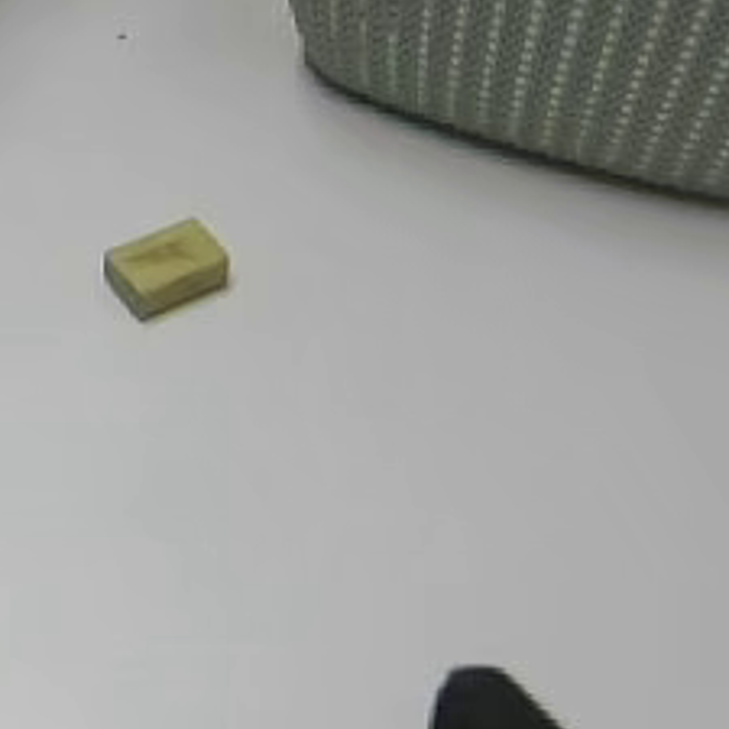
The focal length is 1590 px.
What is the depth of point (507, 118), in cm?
49.6
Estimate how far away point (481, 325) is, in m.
0.46
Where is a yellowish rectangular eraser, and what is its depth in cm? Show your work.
Pixel: (176, 264)
Edges: (116, 290), (221, 247)
Size in the image = √((221 − 116)² + (290 − 247)²) = 113 px
Physical size ≈ 3.4 cm
Distance from the camera = focal length × physical size ÷ size in the image = 1590 × 3.4 ÷ 113 = 47.8 cm
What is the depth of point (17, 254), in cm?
47.8
